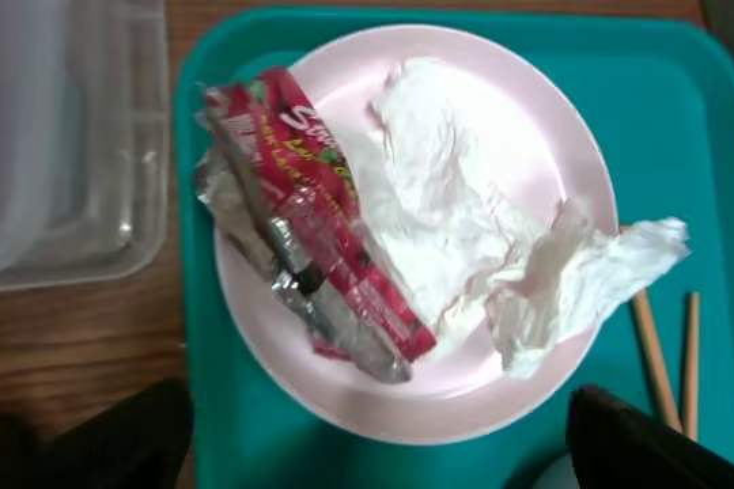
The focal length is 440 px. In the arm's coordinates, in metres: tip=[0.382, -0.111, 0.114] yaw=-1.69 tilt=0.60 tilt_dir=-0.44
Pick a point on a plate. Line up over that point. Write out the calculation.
Plate: pixel (544, 124)
Spot straight below the gripper: (338, 355)
Error right in the picture ≈ 0.102 m
Error up in the picture ≈ 0.107 m
Picture right, in the arm's axes = (cos(yaw), sin(yaw)) = (cos(-1.69), sin(-1.69)) = (-0.119, -0.993)
Picture up, in the arm's axes = (-sin(yaw), cos(yaw)) = (0.993, -0.119)
Move = error right · picture right + error up · picture up = 0.102 · (-0.119, -0.993) + 0.107 · (0.993, -0.119) = (0.094, -0.114) m
Goal = tip + move = (0.382, -0.111) + (0.094, -0.114) = (0.476, -0.225) m
Distance to move = √(0.094² + (-0.114)²) = 0.148 m
Lined up before the move (within 0.02 m)? 0.148 ≥ 0.02, so no
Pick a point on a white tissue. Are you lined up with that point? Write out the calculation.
White tissue: pixel (476, 245)
Spot straight below the gripper: (338, 355)
Error right in the picture ≈ 0.071 m
Error up in the picture ≈ 0.048 m
Picture right, in the arm's axes = (cos(yaw), sin(yaw)) = (cos(-1.69), sin(-1.69)) = (-0.119, -0.993)
Picture up, in the arm's axes = (-sin(yaw), cos(yaw)) = (0.993, -0.119)
Move = error right · picture right + error up · picture up = 0.071 · (-0.119, -0.993) + 0.048 · (0.993, -0.119) = (0.039, -0.076) m
Goal = tip + move = (0.382, -0.111) + (0.039, -0.076) = (0.421, -0.187) m
Distance to move = √(0.039² + (-0.076)²) = 0.085 m
Lined up (within 0.02 m)? 0.085 ≥ 0.02, so no
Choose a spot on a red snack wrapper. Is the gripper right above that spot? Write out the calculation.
Red snack wrapper: pixel (310, 237)
Spot straight below the gripper: (338, 355)
Error right in the picture ≈ -0.012 m
Error up in the picture ≈ 0.042 m
Picture right, in the arm's axes = (cos(yaw), sin(yaw)) = (cos(-1.69), sin(-1.69)) = (-0.119, -0.993)
Picture up, in the arm's axes = (-sin(yaw), cos(yaw)) = (0.993, -0.119)
Move = error right · picture right + error up · picture up = -0.012 · (-0.119, -0.993) + 0.042 · (0.993, -0.119) = (0.043, 0.007) m
Goal = tip + move = (0.382, -0.111) + (0.043, 0.007) = (0.425, -0.104) m
Distance to move = √(0.043² + 0.007²) = 0.044 m
Lined up (within 0.02 m)? 0.044 ≥ 0.02, so no
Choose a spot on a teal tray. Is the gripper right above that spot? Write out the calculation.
Teal tray: pixel (707, 163)
Spot straight below the gripper: (338, 355)
Error right in the picture ≈ 0.220 m
Error up in the picture ≈ 0.102 m
Picture right, in the arm's axes = (cos(yaw), sin(yaw)) = (cos(-1.69), sin(-1.69)) = (-0.119, -0.993)
Picture up, in the arm's axes = (-sin(yaw), cos(yaw)) = (0.993, -0.119)
Move = error right · picture right + error up · picture up = 0.220 · (-0.119, -0.993) + 0.102 · (0.993, -0.119) = (0.075, -0.231) m
Goal = tip + move = (0.382, -0.111) + (0.075, -0.231) = (0.457, -0.342) m
Distance to move = √(0.075² + (-0.231)²) = 0.243 m
Lined up (within 0.02 m)? 0.243 ≥ 0.02, so no
